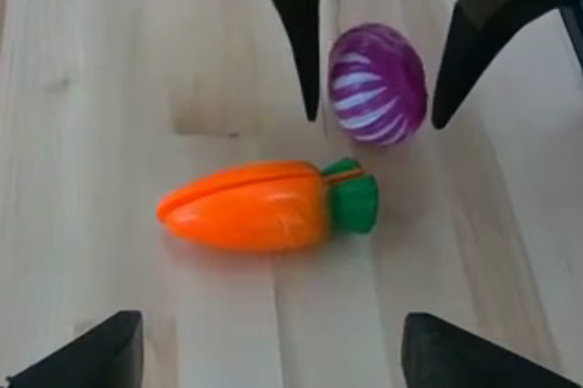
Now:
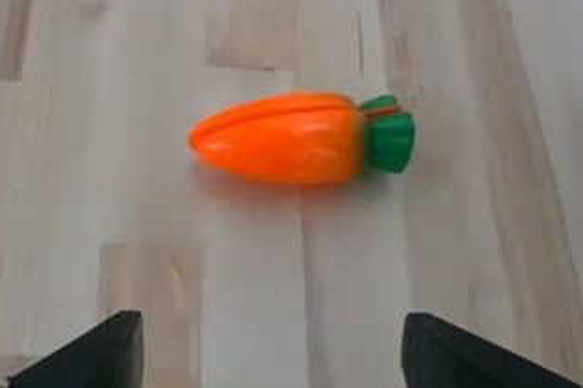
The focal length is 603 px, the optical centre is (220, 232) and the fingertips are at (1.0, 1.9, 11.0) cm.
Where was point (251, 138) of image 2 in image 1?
[219, 209]
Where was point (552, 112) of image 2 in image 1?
[512, 162]
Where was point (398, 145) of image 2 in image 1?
[363, 207]
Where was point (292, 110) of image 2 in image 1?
[258, 180]
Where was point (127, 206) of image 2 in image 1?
[98, 282]
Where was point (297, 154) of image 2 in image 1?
[265, 223]
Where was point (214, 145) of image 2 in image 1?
[182, 217]
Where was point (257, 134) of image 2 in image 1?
[224, 205]
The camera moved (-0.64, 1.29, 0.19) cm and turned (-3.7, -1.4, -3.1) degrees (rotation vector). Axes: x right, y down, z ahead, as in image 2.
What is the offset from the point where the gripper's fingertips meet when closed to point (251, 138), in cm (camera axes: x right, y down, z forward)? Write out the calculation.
Same point in image 1: (219, 209)
Lens distortion: small
Corrected for the turn = (219, 209) rotated by (3.7, 1.4, 3.1) degrees = (236, 170)
Parallax in y = 170 − 138 = 32 px
Pixels from centre = 170 − 232 = -62 px
Depth = (focal length × move down − pixels from centre × move ahead) ÷ parallax = (603 × 1.29 − (-62) × 0.19) ÷ 32 = (777.87 − (-11.78)) ÷ 32 = 789.65 ÷ 32 = 24.7 cm
Right of the camera = (x − centre x) × depth ÷ focal length = (251 − 220) × 24.7 ÷ 603 = 1.3 cm
Down from the camera = (y − centre y) × depth ÷ focal length = (138 − 232) × 24.7 ÷ 603 = -3.9 cm
Offset = (right, down, depth) − fingertips = (1.3, -3.9, 24.7) − (1.0, 1.9, 11.0) = (0.3, -5.8, 13.7) cm
Between the fingers? no
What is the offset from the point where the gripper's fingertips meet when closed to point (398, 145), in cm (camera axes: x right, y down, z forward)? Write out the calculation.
Same point in image 1: (363, 207)
Lens distortion: small
Corrected for the turn = (363, 207) rotated by (3.7, 1.4, 3.1) degrees = (382, 176)
Parallax in y = 176 − 145 = 31 px
Pixels from centre = 176 − 232 = -56 px
Depth = (focal length × move down − pixels from centre × move ahead) ÷ parallax = (603 × 1.29 − (-56) × 0.19) ÷ 31 = (777.87 − (-10.64)) ÷ 31 = 788.51 ÷ 31 = 25.4 cm
Right of the camera = (x − centre x) × depth ÷ focal length = (398 − 220) × 25.4 ÷ 603 = 7.5 cm
Down from the camera = (y − centre y) × depth ÷ focal length = (145 − 232) × 25.4 ÷ 603 = -3.7 cm
Offset = (right, down, depth) − fingertips = (7.5, -3.7, 25.4) − (1.0, 1.9, 11.0) = (6.5, -5.6, 14.4) cm
Between the fingers? no
